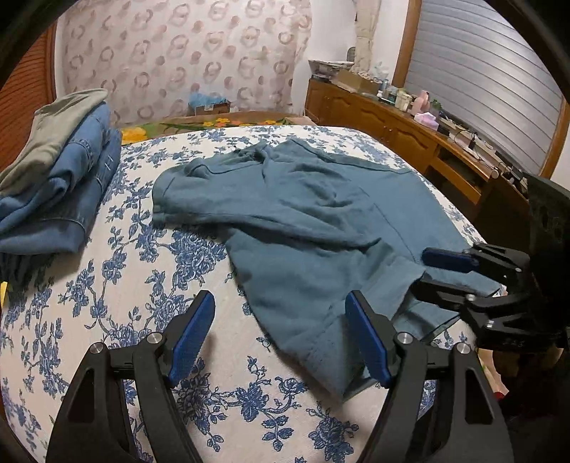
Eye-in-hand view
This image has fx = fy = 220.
spatial distance the teal pants @ (306, 228) to the floral bed @ (135, 285) (inches) = 5.7
range to the floral bed @ (135, 285) (inches) = 5.6
lens-to-teal pants @ (306, 228) distance (inches) = 7.1
the spot at pixel (382, 152) vs the spot at pixel (319, 363) nearer = spot at pixel (319, 363)
dist the spot at pixel (462, 174) to the spot at pixel (270, 360) (inches) = 54.4
the spot at pixel (257, 227) z-depth (inches) = 7.1
the spot at pixel (97, 212) z distance from camera (inches) = 7.3
